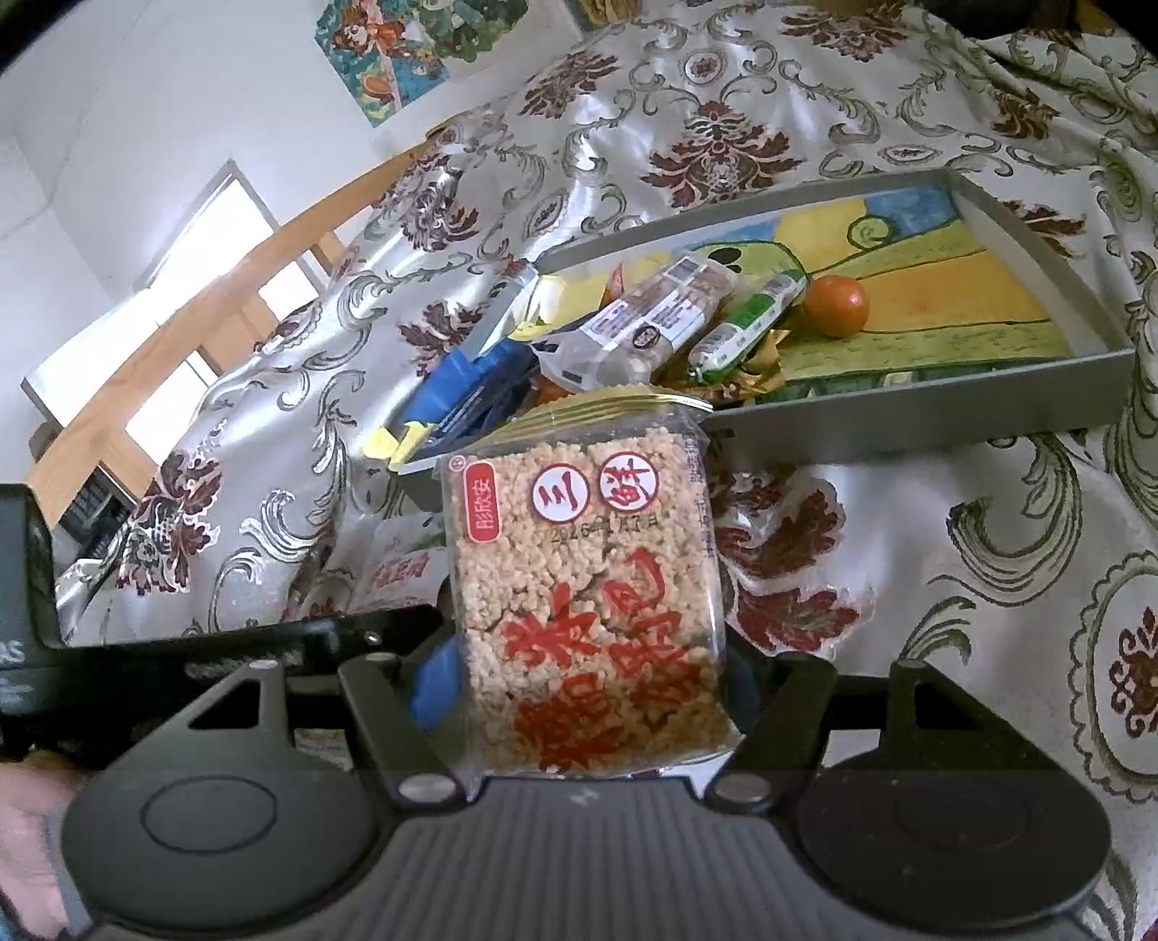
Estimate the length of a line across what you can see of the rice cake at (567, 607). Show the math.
Physical span ≈ 6.3 cm
Endpoints: (458, 623), (718, 586)
Span in pixels = √((718 - 458)² + (623 - 586)²) = 263 px
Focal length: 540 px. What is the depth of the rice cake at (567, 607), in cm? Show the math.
Depth = focal length × physical span / span in pixels = 540 × 6.3 / 263 = 12.9 cm
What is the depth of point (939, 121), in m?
0.356
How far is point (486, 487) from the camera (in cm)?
13.3
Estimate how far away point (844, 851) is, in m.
0.042
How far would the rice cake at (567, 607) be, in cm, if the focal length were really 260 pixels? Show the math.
Depth = focal length × physical span / span in pixels = 260 × 6.3 / 263 = 6.2 cm
